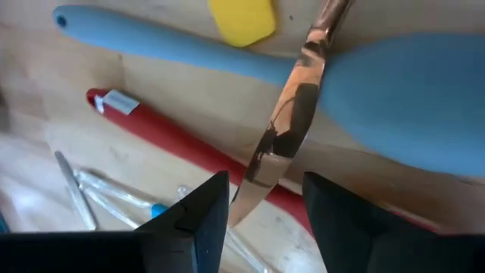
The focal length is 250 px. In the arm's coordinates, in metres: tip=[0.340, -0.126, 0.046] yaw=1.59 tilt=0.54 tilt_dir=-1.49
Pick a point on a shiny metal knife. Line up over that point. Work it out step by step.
Shiny metal knife: at (284, 125)
Spot straight below the gripper: (278, 169)
Error right in the picture ≈ 0.001 m
Error up in the picture ≈ 0.022 m
Picture right, in the arm's axes = (cos(yaw), sin(yaw)) = (cos(1.59), sin(1.59)) = (-0.019, 1.000)
Picture up, in the arm's axes = (-sin(yaw), cos(yaw)) = (-1.000, -0.019)
Move = error right · picture right + error up · picture up = 0.001 · (-0.019, 1.000) + 0.022 · (-1.000, -0.019) = (-0.022, 0.001) m
Goal = tip + move = (0.340, -0.126) + (-0.022, 0.001) = (0.318, -0.125) m
Length of the move = √((-0.022)² + 0.001²) = 0.022 m
Already lined up (within 0.02 m)? 0.022 ≥ 0.02, so no
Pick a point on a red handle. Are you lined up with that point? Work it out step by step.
Red handle: at (175, 140)
Spot straight below the gripper: (278, 169)
Error right in the picture ≈ -0.075 m
Error up in the picture ≈ -0.003 m
Picture right, in the arm's axes = (cos(yaw), sin(yaw)) = (cos(1.59), sin(1.59)) = (-0.019, 1.000)
Picture up, in the arm's axes = (-sin(yaw), cos(yaw)) = (-1.000, -0.019)
Move = error right · picture right + error up · picture up = -0.075 · (-0.019, 1.000) + (-0.003) · (-1.000, -0.019) = (0.004, -0.075) m
Goal = tip + move = (0.340, -0.126) + (0.004, -0.075) = (0.344, -0.201) m
Length of the move = √(0.004² + (-0.075)²) = 0.075 m
Lined up (within 0.02 m)? 0.075 ≥ 0.02, so no
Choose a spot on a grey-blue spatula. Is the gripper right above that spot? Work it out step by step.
Grey-blue spatula: at (228, 56)
Spot straight below the gripper: (278, 169)
Error right in the picture ≈ -0.038 m
Error up in the picture ≈ 0.051 m
Picture right, in the arm's axes = (cos(yaw), sin(yaw)) = (cos(1.59), sin(1.59)) = (-0.019, 1.000)
Picture up, in the arm's axes = (-sin(yaw), cos(yaw)) = (-1.000, -0.019)
Move = error right · picture right + error up · picture up = -0.038 · (-0.019, 1.000) + 0.051 · (-1.000, -0.019) = (-0.050, -0.039) m
Goal = tip + move = (0.340, -0.126) + (-0.050, -0.039) = (0.290, -0.165) m
Length of the move = √((-0.050)² + (-0.039)²) = 0.063 m
Lined up (within 0.02 m)? 0.063 ≥ 0.02, so no
